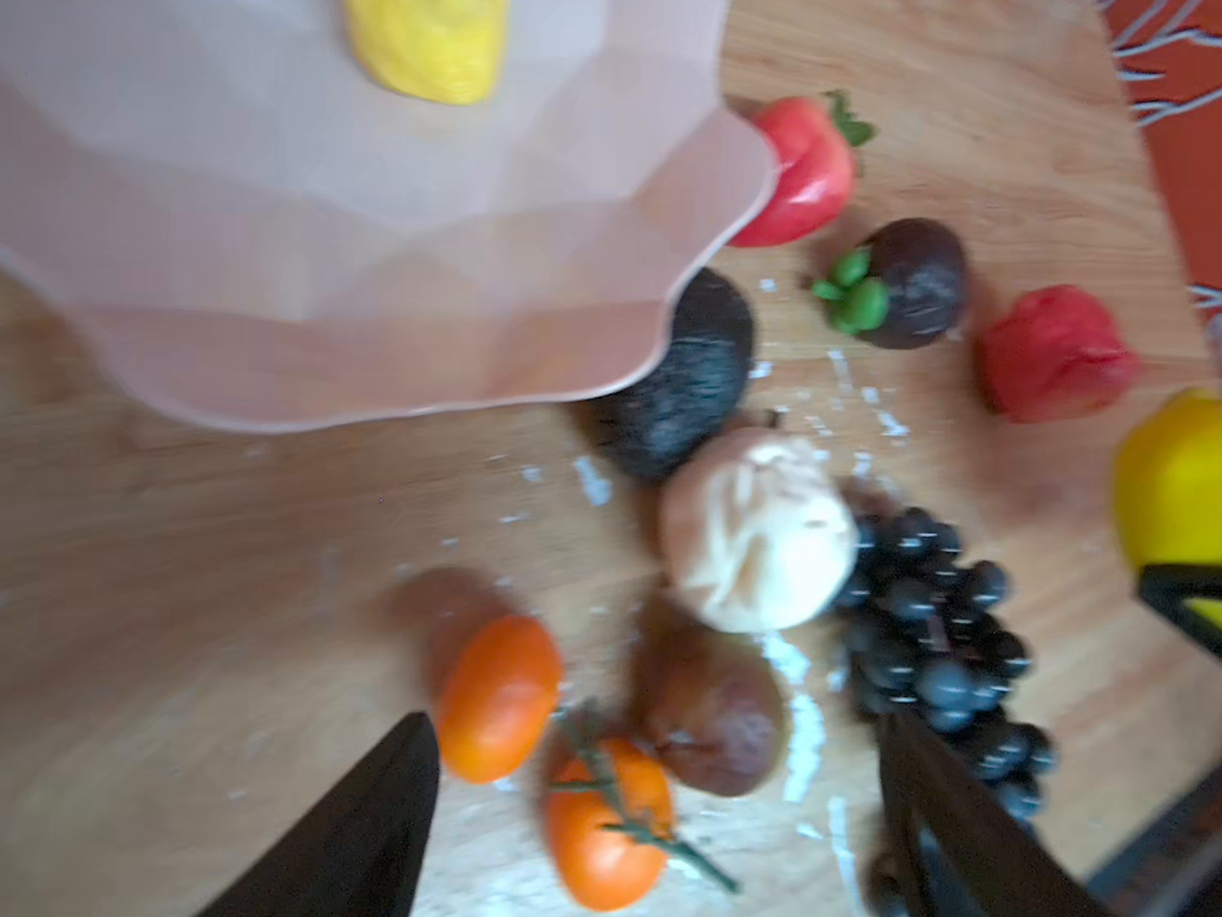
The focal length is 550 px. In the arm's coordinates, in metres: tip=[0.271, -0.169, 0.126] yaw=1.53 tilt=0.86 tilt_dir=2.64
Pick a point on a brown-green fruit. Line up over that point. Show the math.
Brown-green fruit: pixel (711, 719)
Where the gripper would land: (534, 682)
Gap right in the picture ≈ 0.055 m
Gap up in the picture ≈ -0.013 m
Picture right, in the arm's axes = (cos(yaw), sin(yaw)) = (cos(1.53), sin(1.53)) = (0.041, 0.999)
Picture up, in the arm's axes = (-sin(yaw), cos(yaw)) = (-0.999, 0.041)
Move = gap right × picture right + gap up × picture up = 0.055 × (0.041, 0.999) + (-0.013) × (-0.999, 0.041) = (0.015, 0.054) m
Goal = tip + move = (0.271, -0.169) + (0.015, 0.054) = (0.286, -0.115) m
Length of the move = √(0.015² + 0.054²) = 0.056 m
Lined up to begin with (within 0.02 m)? 0.056 ≥ 0.02, so no
